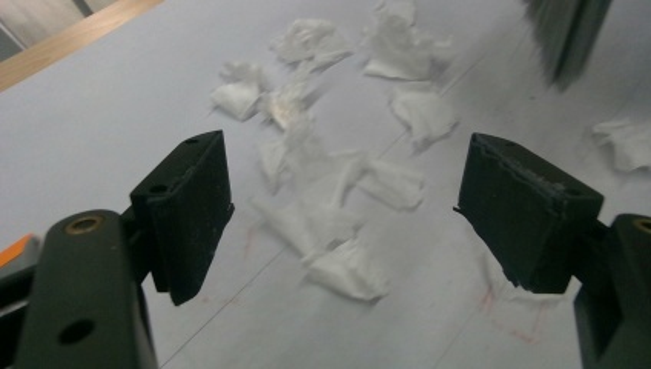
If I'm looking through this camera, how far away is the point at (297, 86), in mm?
About 251 mm.

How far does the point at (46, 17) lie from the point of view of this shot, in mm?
Roughly 1627 mm.

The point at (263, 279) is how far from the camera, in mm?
It's 178 mm away.

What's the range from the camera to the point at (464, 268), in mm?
Its depth is about 169 mm.

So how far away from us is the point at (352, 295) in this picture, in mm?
Depth: 168 mm.

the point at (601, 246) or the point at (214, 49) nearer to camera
The point at (601, 246) is closer to the camera.

